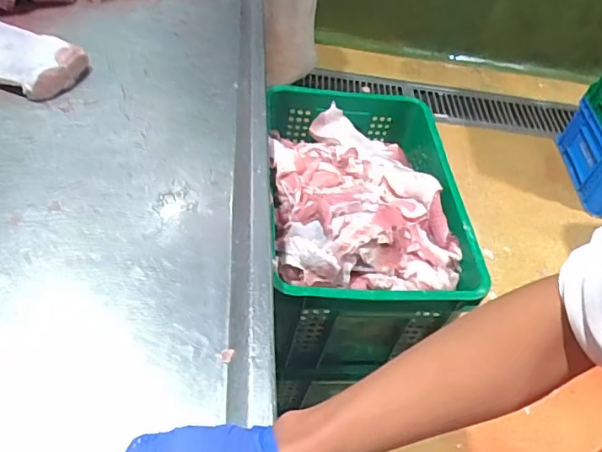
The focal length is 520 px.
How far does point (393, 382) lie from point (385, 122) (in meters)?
0.858

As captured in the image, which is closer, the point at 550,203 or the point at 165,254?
the point at 165,254

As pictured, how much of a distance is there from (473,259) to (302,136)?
0.488 m

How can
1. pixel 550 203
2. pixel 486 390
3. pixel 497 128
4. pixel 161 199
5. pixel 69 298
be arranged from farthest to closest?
pixel 497 128
pixel 550 203
pixel 161 199
pixel 69 298
pixel 486 390

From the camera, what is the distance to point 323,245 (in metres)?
0.844

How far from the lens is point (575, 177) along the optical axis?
230.8 centimetres

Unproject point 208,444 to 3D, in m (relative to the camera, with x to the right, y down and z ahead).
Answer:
(-0.069, 0.164, 0.389)

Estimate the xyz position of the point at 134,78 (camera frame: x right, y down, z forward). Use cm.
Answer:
(-30.3, -27.0, 94.2)

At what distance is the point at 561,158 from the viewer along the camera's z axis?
2518mm

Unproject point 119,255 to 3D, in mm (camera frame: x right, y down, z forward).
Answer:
(-236, 39, 671)

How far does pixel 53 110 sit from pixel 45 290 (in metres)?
0.359

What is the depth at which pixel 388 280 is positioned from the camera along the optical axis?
0.854 m

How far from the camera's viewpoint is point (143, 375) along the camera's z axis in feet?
1.902

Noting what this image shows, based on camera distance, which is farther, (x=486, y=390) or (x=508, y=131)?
(x=508, y=131)

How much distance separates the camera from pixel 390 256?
85.8 cm

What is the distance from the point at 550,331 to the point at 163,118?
70.9cm

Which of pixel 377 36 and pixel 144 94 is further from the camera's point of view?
pixel 377 36

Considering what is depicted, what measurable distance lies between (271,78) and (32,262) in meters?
1.862

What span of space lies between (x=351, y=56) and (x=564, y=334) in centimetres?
255.4

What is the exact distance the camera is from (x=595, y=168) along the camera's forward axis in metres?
2.186

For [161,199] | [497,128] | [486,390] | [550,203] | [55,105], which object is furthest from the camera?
[497,128]

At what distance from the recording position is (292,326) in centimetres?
83.7

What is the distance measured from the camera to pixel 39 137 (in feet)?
2.673
